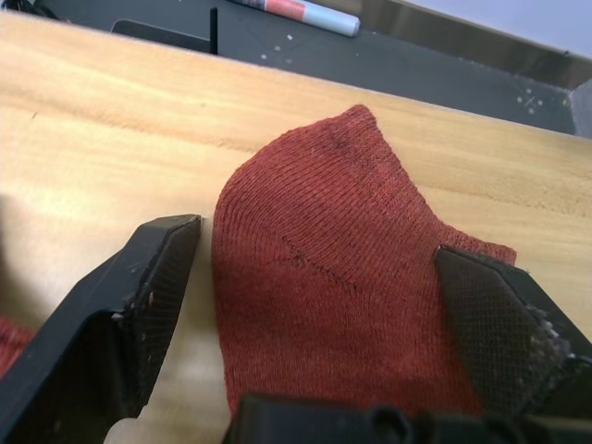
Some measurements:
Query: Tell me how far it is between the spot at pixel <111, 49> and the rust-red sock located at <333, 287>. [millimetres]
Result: 103
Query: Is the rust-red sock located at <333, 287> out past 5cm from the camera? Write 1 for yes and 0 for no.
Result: 1
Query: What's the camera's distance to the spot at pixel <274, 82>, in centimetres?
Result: 12
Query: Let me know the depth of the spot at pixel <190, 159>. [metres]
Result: 0.11
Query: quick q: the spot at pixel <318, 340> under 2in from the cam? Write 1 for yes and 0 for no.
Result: 0
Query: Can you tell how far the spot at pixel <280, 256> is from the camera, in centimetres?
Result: 9
